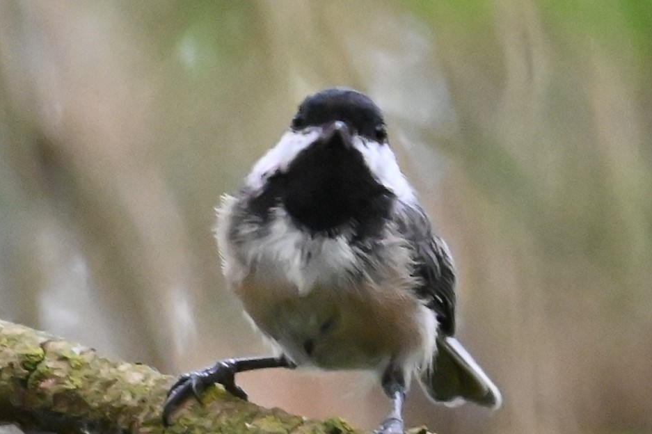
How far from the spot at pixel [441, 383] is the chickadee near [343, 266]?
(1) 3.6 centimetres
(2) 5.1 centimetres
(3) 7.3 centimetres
(3) 7.3 centimetres
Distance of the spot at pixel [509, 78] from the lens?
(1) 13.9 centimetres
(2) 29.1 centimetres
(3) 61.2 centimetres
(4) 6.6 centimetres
(2) 29.1 centimetres
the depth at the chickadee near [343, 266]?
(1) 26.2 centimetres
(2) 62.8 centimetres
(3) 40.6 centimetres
(1) 26.2 centimetres
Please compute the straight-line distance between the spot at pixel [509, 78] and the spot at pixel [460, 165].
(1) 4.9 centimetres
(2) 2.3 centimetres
(2) 2.3 centimetres
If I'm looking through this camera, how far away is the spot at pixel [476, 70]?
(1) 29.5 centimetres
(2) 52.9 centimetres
(1) 29.5 centimetres
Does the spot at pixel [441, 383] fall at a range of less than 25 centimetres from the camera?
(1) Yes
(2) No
(2) No
